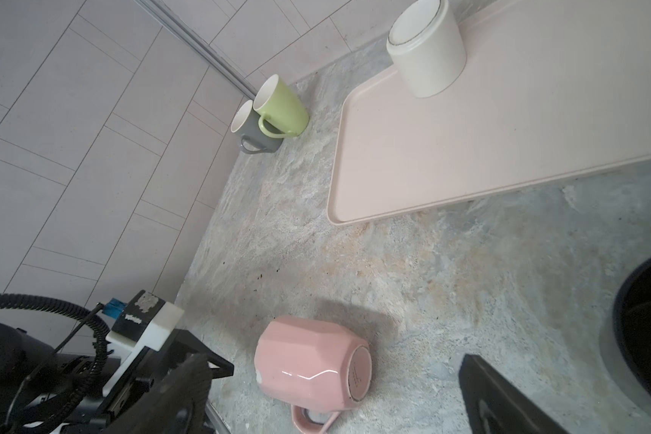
In this image, the beige tray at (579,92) sits on the gripper's right.
Laterally, the pink mug lies away from the gripper tips by 1.0 inches left.
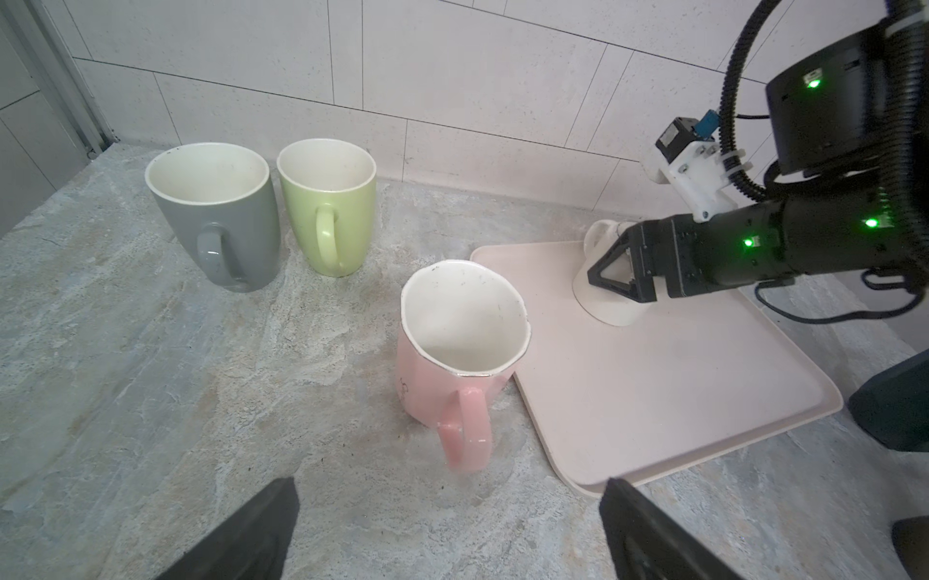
In this image, the pink mug sits on the gripper's right.
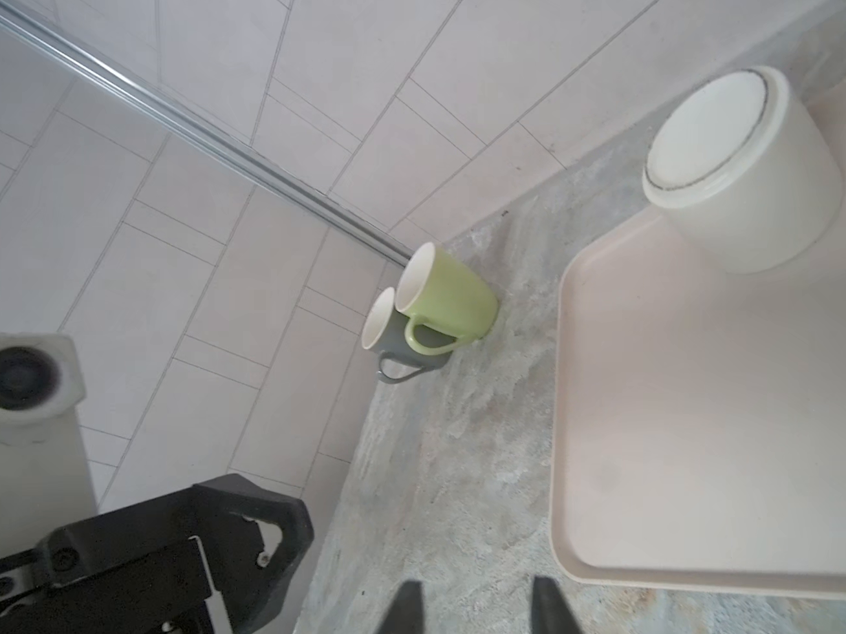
In this image, the beige tray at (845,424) sits on the gripper's right.
